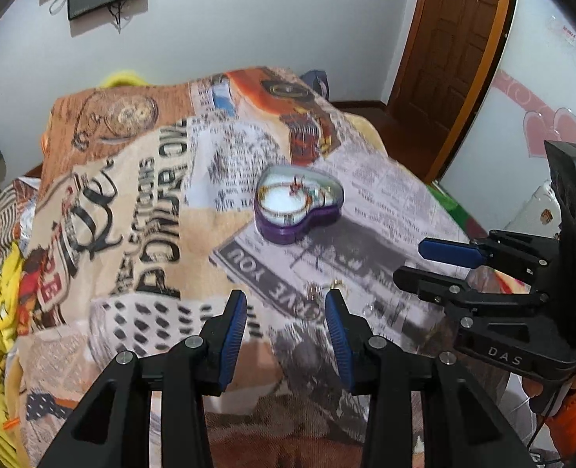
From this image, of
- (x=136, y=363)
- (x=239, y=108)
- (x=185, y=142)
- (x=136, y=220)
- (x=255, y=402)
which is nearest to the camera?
(x=136, y=363)

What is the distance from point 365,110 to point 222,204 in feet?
6.776

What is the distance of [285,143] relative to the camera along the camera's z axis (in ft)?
1.127

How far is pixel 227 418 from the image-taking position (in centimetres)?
11.1

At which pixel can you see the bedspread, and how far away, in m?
[129, 202], 0.244 m

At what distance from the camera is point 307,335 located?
182mm

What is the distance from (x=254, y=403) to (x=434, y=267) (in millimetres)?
215

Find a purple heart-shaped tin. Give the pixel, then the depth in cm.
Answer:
(298, 208), 24.8 cm

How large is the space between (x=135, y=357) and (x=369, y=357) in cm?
8.3

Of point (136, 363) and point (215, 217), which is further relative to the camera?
point (215, 217)

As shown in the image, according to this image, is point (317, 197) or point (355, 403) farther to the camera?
point (317, 197)

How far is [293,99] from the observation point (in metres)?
0.560

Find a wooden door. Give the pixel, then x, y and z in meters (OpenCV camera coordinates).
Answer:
(447, 62), at (1.166, -1.258, 1.123)

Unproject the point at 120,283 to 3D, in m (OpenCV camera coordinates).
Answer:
(-0.141, 0.042, 0.165)

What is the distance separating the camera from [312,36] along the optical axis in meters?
1.144

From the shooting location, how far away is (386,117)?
184.0 centimetres

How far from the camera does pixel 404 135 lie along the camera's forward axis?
65.77 inches

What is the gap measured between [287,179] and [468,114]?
1.080 metres

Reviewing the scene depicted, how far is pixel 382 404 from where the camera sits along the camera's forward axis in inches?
1.96

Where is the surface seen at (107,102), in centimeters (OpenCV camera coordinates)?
(-40.6, -29.6, 36.7)
